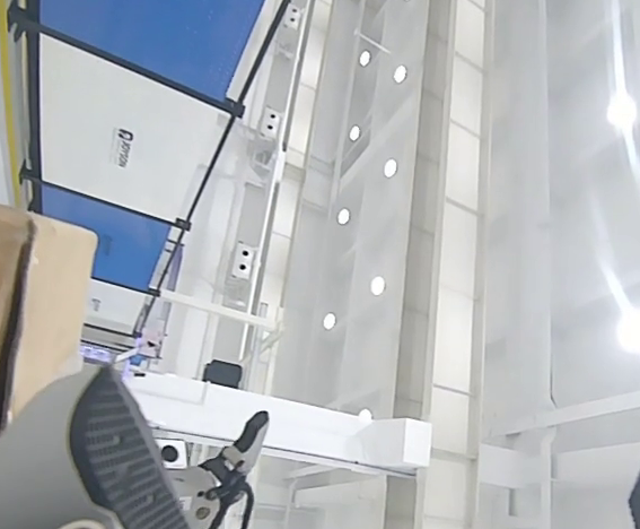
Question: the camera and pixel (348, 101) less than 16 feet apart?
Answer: nope

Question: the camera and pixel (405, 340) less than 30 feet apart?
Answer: yep

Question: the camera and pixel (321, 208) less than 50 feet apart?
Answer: yep

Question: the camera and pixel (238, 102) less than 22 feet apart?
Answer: yep

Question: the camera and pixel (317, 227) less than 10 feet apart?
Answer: nope

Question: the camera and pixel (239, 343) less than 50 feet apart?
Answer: yep

